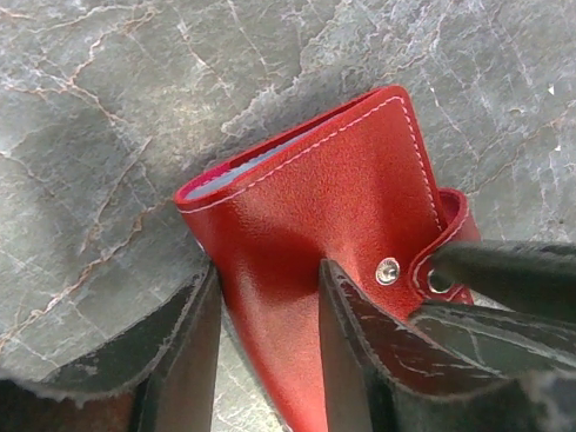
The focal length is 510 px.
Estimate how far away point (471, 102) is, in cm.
17.9
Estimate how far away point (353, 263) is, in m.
0.15
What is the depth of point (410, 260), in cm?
15.9
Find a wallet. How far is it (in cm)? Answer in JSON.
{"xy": [327, 195], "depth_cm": 14.1}
